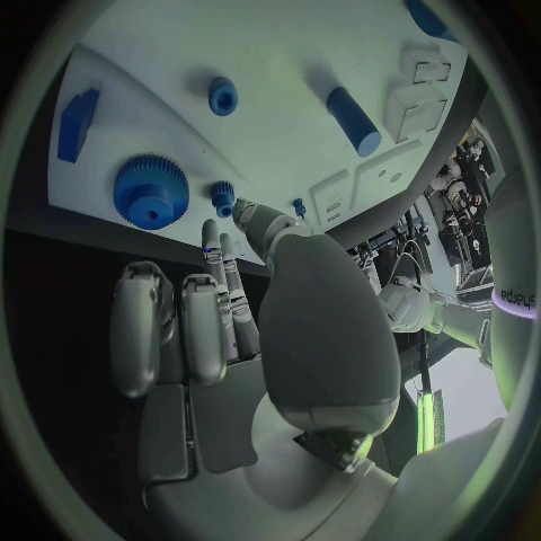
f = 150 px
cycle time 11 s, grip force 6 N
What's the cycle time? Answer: 11 s
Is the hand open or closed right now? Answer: Partly closed, fingertips at a small gear
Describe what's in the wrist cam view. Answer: A grey robotic hand reaches toward a white table holding blue gears, a blue cylinder and other blue parts, with cables and equipment in the background.
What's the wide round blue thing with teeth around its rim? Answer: It's a large blue gear.
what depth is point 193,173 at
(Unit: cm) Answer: 10.4
